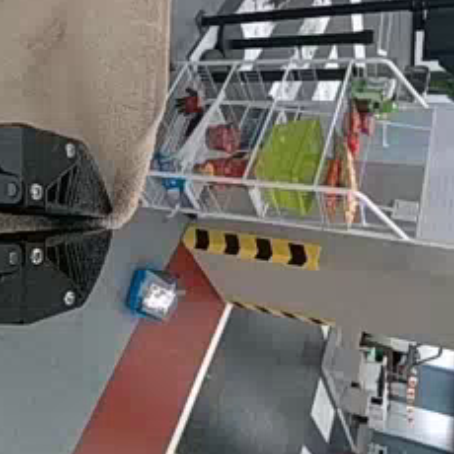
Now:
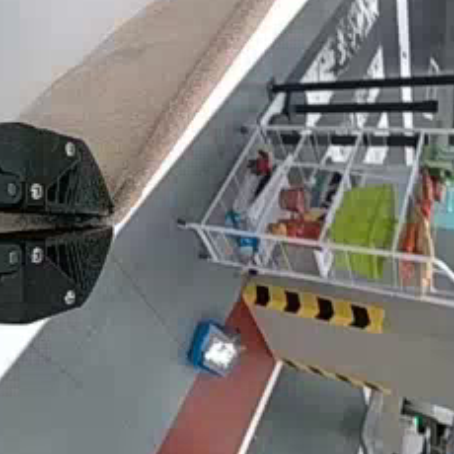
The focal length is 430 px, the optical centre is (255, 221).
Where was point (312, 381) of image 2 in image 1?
[265, 320]
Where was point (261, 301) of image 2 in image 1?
[201, 244]
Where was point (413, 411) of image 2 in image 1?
[371, 342]
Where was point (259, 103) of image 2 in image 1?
[188, 38]
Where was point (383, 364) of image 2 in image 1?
[324, 298]
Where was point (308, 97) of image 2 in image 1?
[245, 30]
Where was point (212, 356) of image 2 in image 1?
[150, 301]
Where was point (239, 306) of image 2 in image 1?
[180, 251]
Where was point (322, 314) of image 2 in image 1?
[261, 254]
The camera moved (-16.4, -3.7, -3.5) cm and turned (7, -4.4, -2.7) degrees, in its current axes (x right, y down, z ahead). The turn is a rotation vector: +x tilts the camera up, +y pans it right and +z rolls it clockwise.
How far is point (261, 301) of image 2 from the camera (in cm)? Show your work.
In image 1: (201, 244)
Lens distortion: small
Without the rotation = (201, 244) rotated by (-7, 4.4, 2.7) degrees = (232, 295)
Disparity in x = 232 − 261 = -29 px
Pixels from centre = 232 − 255 = -23 px
Depth = (focal length × move right − pixels from centre × move ahead) ÷ disparity = (430 × (-16.4) − (-23) × (-3.5)) ÷ (-29) = (-7052 − 80.5) ÷ (-29) = -7132.5 ÷ (-29) = 245.9 cm
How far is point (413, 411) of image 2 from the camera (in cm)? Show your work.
In image 1: (371, 342)
Lens distortion: small
Without the rotation = (371, 342) rotated by (-7, 4.4, 2.7) degrees = (406, 411)
Disparity in x = 406 − 413 = -7 px, too small to triangulate
Depth by eye ≈ 809.1 cm
